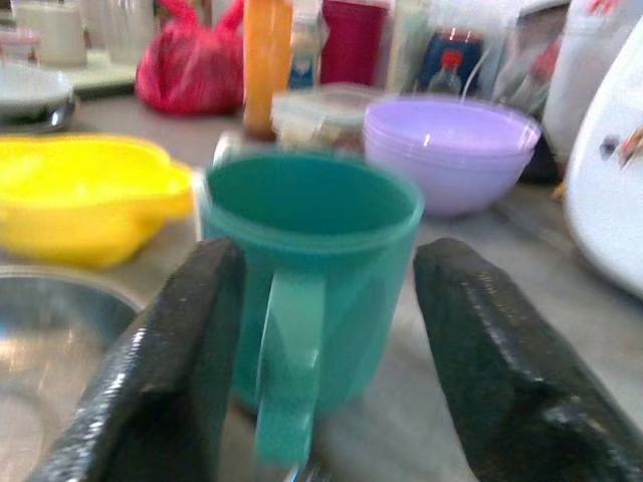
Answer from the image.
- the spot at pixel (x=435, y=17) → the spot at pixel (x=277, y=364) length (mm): 549
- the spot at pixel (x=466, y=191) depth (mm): 298
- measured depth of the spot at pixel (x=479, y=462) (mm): 68
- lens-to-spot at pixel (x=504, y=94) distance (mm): 479
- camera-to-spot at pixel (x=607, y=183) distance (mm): 256
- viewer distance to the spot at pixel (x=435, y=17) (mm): 524
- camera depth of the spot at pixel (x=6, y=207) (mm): 188
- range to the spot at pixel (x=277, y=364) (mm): 100
